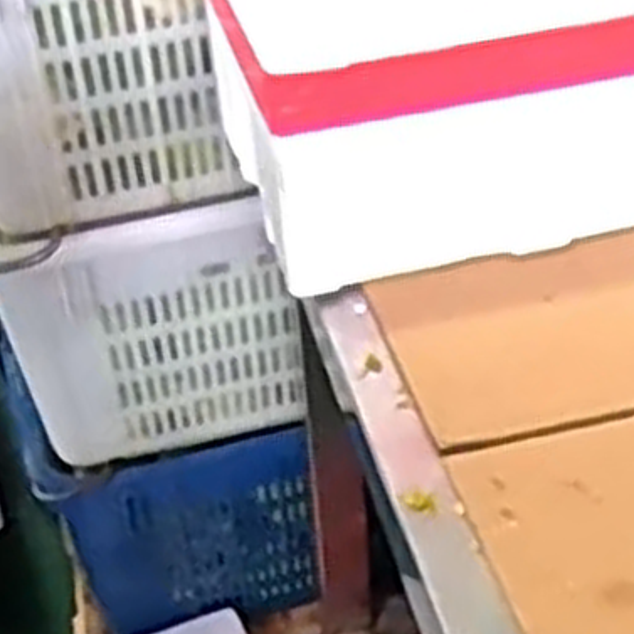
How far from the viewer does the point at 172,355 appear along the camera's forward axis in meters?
1.200

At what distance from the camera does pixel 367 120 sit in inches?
32.45

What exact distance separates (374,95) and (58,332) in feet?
1.493

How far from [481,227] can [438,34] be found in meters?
0.139

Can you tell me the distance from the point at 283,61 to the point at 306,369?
490 mm

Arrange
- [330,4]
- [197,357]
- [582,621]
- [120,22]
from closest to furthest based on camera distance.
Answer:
[582,621] → [330,4] → [120,22] → [197,357]

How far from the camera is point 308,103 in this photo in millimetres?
808

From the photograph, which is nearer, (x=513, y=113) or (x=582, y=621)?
(x=582, y=621)

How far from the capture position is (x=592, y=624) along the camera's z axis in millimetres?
645

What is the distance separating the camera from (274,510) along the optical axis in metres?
1.351

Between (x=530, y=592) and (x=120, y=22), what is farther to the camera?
(x=120, y=22)

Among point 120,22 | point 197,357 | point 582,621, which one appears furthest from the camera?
point 197,357

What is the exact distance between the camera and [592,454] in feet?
2.451

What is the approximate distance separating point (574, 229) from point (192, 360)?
43.1 centimetres

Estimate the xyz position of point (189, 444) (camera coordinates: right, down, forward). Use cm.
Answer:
(-12.3, 12.3, 126.6)

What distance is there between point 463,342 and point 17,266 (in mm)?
435

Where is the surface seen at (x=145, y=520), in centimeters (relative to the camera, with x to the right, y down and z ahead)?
(-17.0, 20.2, 130.3)

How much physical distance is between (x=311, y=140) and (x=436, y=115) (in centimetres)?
8.0

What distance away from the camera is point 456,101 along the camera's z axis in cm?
83.1

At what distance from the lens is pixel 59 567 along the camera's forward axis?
152.6 cm

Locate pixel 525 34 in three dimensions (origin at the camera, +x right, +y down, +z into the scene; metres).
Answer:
(0.127, -0.171, 0.818)

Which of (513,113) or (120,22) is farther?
(120,22)

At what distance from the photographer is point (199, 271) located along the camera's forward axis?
1.153 metres
